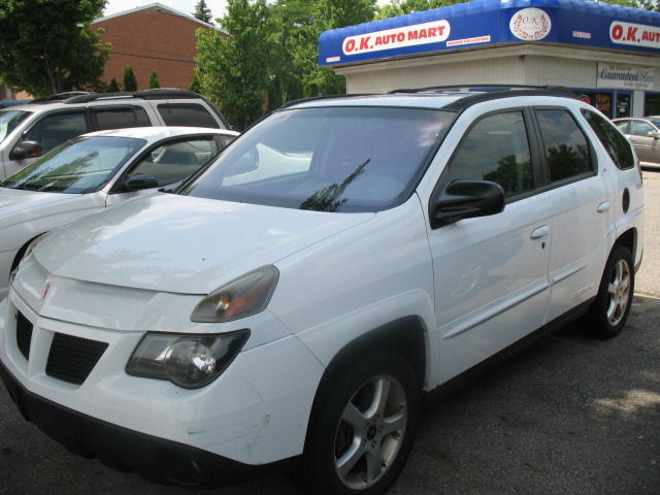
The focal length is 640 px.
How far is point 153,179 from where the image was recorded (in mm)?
5289

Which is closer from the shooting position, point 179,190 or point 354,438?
point 354,438

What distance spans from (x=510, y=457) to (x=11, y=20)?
1932cm

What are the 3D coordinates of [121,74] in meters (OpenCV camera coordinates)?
(-14.35, -11.87, 43.88)

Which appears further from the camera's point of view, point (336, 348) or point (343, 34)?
point (343, 34)

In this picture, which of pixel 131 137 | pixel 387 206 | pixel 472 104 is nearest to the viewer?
pixel 387 206

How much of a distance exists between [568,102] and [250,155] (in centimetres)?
228

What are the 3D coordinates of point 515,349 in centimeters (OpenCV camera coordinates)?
(107, 59, 369)

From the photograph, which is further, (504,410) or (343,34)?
(343,34)

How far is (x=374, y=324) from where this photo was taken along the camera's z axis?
2621 millimetres

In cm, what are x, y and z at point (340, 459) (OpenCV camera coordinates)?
(4, 87, 262)

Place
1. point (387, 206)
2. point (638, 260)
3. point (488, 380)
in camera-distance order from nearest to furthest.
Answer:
point (387, 206)
point (488, 380)
point (638, 260)

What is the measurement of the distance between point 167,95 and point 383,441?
726 cm

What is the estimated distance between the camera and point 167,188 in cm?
386

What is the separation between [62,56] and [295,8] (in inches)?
1838

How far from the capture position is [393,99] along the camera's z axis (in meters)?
3.70

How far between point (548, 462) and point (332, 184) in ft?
5.81

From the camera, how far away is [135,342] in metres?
2.28

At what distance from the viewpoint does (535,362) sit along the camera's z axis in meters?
4.50

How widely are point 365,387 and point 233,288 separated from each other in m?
0.77

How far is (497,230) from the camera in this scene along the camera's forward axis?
11.0 ft

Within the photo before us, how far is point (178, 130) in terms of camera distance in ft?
21.5

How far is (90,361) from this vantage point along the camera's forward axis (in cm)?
237
